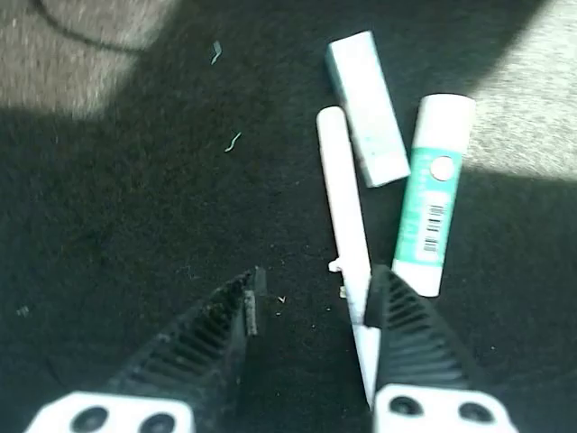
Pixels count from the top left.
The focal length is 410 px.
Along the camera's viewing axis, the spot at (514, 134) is 0.187 m out.
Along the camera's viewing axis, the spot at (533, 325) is 0.188 m out.
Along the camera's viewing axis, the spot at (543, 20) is 0.185 m out.
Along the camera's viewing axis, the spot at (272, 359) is 0.191 m out.
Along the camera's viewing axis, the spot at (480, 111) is 0.185 m out.
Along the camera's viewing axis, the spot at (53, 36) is 0.185 m out.
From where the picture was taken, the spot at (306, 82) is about 0.185 m away.
